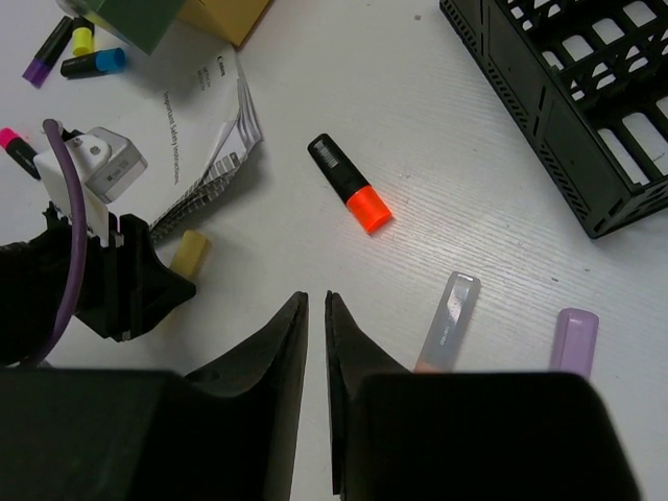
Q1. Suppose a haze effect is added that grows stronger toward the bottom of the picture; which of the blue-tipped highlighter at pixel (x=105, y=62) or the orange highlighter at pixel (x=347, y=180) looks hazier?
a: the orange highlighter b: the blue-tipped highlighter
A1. a

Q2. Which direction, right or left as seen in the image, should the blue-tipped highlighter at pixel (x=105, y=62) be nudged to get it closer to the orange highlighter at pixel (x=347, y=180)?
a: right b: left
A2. a

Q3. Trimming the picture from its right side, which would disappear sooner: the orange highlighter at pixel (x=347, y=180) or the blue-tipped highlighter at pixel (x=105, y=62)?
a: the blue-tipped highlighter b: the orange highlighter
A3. b

